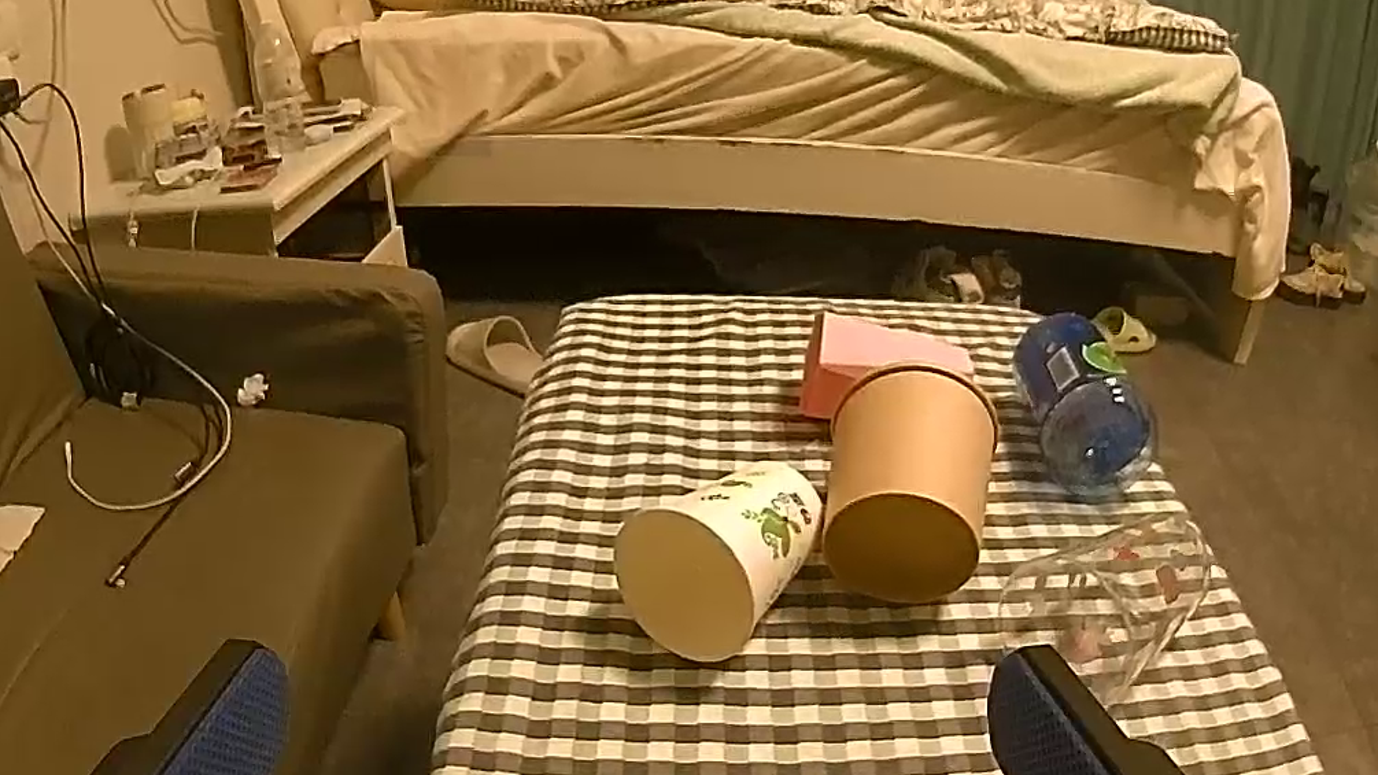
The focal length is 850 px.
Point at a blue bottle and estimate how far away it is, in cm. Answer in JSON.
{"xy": [1092, 419], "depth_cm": 41.7}
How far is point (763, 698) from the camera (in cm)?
33.7
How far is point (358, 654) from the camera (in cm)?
77.3
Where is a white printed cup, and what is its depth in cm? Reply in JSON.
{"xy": [704, 561], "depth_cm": 32.9}
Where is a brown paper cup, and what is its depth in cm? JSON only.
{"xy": [916, 431], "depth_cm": 36.8}
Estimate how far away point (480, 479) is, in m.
1.28
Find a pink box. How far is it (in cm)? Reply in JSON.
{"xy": [848, 351], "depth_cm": 46.5}
